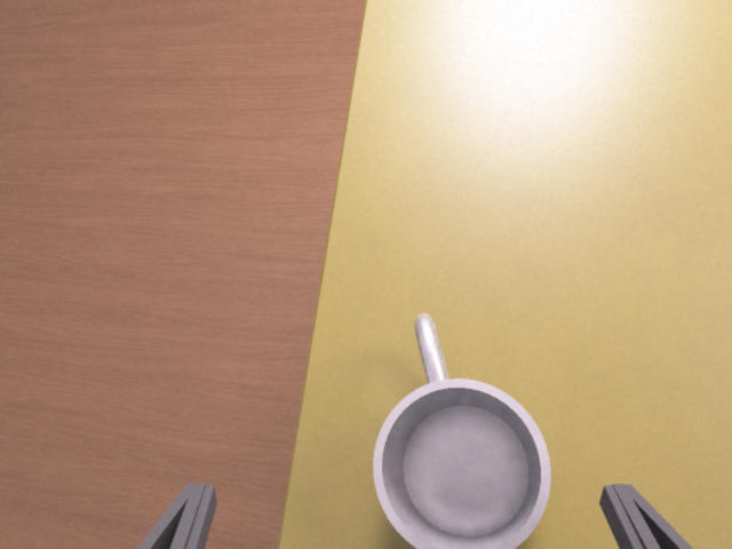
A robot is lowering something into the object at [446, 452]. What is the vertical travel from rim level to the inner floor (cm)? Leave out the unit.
6.2
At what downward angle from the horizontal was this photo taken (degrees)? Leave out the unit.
68
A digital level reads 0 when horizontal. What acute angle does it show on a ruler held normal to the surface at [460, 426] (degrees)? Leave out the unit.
90
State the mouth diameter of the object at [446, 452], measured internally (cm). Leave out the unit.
6.7
